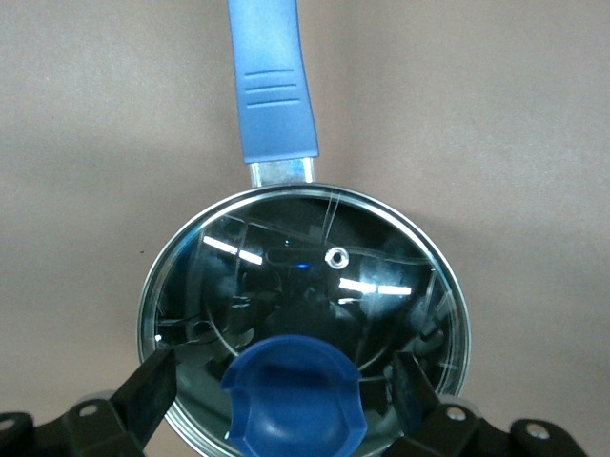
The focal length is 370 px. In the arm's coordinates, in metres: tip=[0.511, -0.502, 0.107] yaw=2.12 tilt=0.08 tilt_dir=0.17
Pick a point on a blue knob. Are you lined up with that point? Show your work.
Blue knob: pixel (293, 397)
Where the gripper would land: (284, 372)
Error right in the image ≈ 0.004 m
Error up in the image ≈ -0.003 m
Image right, in the arm's axes = (cos(yaw), sin(yaw)) = (cos(2.12), sin(2.12)) = (-0.522, 0.853)
Image up, in the arm's axes = (-sin(yaw), cos(yaw)) = (-0.853, -0.522)
Move = error right × image right + error up × image up = 0.004 × (-0.522, 0.853) + (-0.003) × (-0.853, -0.522) = (0.000, 0.005) m
Target = tip + move = (0.511, -0.502) + (0.000, 0.005) = (0.511, -0.497) m
Length of the move = √(0.000² + 0.005²) = 0.005 m
Lined up (within 0.02 m)? 0.005 < 0.02, so yes
